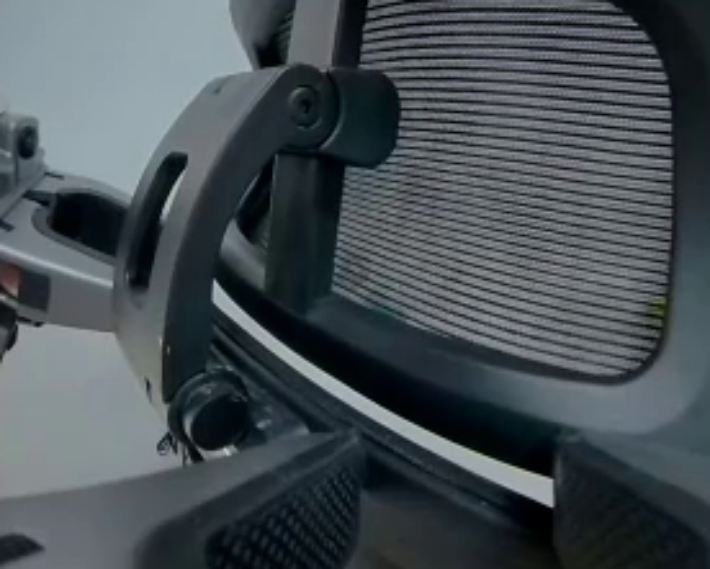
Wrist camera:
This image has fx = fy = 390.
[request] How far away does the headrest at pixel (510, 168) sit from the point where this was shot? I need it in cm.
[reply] about 9.9 centimeters
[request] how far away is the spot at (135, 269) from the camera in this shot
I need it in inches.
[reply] about 5.4 inches
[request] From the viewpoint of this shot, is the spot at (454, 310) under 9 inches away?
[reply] yep
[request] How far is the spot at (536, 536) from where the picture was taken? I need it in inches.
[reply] about 3.1 inches
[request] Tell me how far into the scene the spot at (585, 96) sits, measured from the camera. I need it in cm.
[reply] about 8.6 centimeters
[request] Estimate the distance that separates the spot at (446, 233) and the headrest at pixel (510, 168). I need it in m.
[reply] about 0.027 meters
